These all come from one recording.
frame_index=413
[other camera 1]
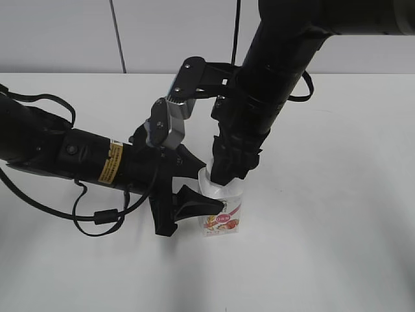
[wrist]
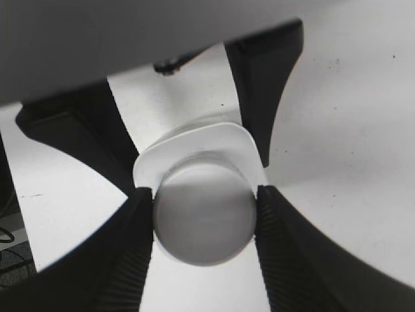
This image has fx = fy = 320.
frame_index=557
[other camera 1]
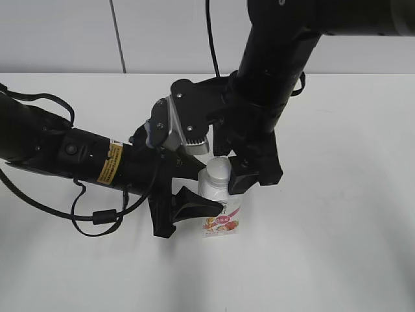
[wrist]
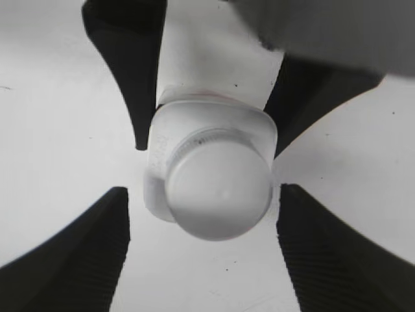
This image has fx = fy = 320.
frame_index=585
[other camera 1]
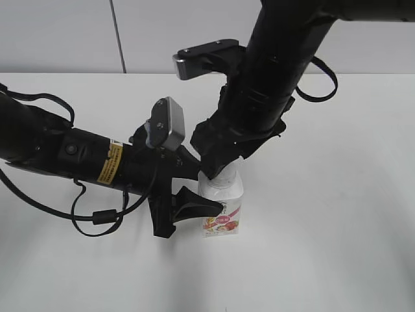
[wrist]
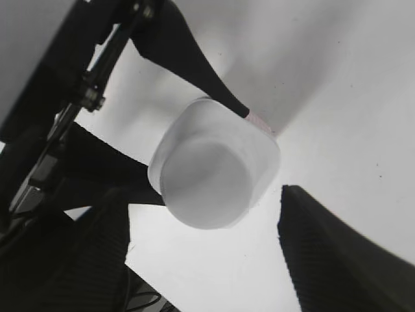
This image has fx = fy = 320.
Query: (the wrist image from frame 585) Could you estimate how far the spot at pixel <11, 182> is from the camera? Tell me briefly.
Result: About 14.3 cm from the camera.
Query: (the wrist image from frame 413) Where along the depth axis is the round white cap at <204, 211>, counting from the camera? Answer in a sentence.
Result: The round white cap at <204, 211> sits about 11.8 cm away.
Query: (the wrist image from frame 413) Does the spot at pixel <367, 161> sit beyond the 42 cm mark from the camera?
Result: No.
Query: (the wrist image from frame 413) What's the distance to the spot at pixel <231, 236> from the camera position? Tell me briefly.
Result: Maybe 11.9 cm.
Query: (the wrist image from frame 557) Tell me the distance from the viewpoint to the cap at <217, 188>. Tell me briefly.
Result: Depth: 11.8 cm.
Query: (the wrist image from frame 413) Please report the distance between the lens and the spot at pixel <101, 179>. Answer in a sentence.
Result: I'd say 24.4 cm.
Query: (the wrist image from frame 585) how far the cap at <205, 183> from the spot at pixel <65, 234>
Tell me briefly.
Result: Straight line: 6.2 cm.
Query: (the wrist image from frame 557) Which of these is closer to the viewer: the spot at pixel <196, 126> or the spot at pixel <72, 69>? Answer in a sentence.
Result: It looks like the spot at pixel <196, 126> is nearer.
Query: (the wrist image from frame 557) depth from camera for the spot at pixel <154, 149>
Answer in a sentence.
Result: The spot at pixel <154, 149> sits about 13.9 cm away.
